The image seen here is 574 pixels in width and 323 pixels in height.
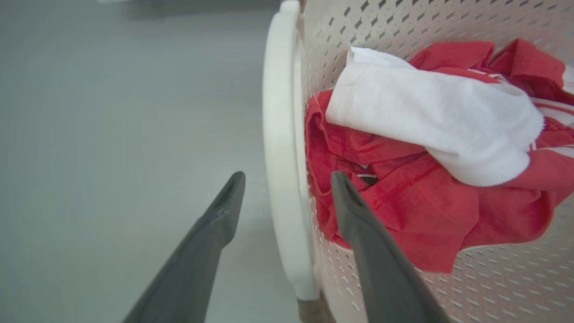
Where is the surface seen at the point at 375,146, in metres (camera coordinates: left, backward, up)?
(-0.067, -0.166, 0.019)

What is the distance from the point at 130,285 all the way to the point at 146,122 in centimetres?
19.2

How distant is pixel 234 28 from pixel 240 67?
52 mm

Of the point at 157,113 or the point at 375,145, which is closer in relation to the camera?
the point at 375,145

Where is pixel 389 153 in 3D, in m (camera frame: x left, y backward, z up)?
(-0.077, -0.164, 0.013)

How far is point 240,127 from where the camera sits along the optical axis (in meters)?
0.261

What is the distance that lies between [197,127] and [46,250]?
23.5 cm

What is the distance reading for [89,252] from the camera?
0.245m

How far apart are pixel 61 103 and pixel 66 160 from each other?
7.4cm

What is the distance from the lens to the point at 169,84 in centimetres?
26.5

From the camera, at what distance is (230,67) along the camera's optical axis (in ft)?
0.876

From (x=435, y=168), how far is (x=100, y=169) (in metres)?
0.346

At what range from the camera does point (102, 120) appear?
0.855 ft

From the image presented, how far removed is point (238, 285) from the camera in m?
0.245

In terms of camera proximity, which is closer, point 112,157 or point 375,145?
point 375,145

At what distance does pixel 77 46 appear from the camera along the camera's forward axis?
26.8 cm

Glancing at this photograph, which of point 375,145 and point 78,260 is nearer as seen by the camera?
point 375,145

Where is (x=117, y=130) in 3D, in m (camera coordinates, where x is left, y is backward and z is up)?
(0.208, -0.260, 0.050)

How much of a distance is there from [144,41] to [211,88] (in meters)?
0.110

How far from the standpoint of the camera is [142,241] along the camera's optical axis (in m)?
0.247

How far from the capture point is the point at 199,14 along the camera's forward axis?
0.875ft
